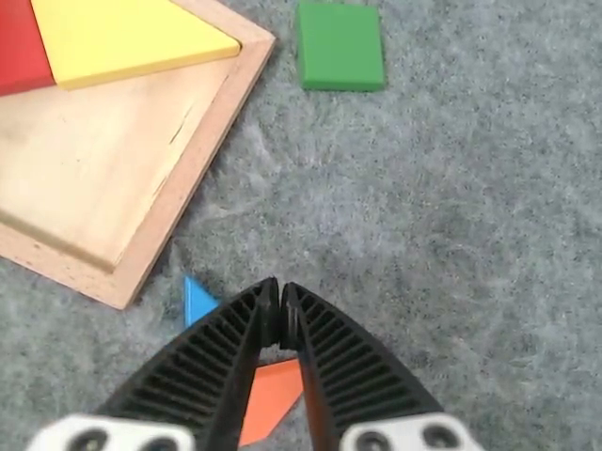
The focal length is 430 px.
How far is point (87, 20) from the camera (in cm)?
16.1
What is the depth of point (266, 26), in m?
0.183
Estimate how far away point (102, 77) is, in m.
0.162
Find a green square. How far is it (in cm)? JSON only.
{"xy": [340, 45], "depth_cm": 18.0}
